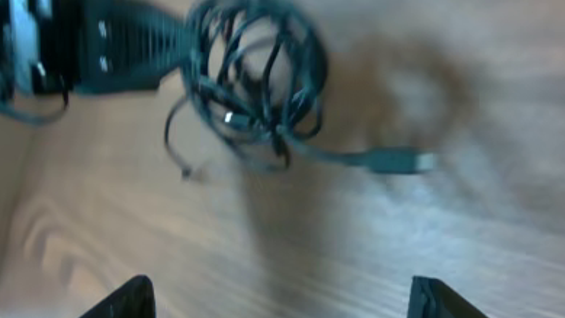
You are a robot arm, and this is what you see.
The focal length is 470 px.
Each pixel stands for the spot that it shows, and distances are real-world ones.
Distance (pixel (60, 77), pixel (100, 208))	347 mm.
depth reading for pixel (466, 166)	261 mm.
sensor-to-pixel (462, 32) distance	274 mm.
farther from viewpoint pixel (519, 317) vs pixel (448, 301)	Pixel (519, 317).
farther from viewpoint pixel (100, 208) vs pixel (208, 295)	Pixel (100, 208).
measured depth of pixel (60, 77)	284 mm.
